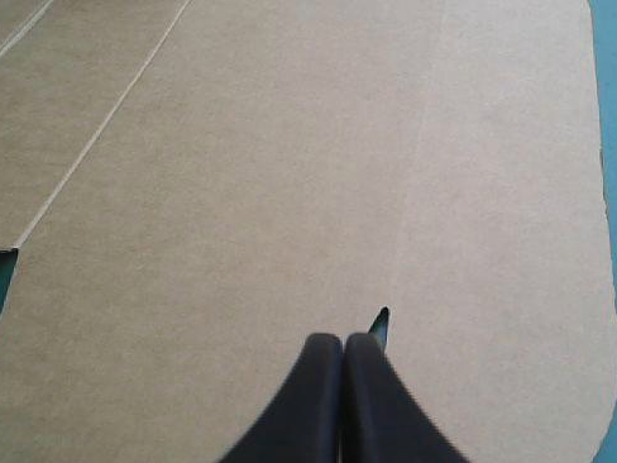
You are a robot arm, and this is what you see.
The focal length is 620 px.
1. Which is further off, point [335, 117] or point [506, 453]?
point [335, 117]
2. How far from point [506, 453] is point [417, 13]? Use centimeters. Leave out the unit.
31.1
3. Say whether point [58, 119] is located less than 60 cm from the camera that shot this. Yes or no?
Yes
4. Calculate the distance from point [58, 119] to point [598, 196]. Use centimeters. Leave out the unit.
30.1
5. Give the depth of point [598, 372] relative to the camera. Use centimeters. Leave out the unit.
26.1
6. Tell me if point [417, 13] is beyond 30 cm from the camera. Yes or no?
Yes
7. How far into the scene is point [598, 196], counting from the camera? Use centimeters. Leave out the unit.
32.3
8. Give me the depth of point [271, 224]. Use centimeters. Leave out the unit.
31.6
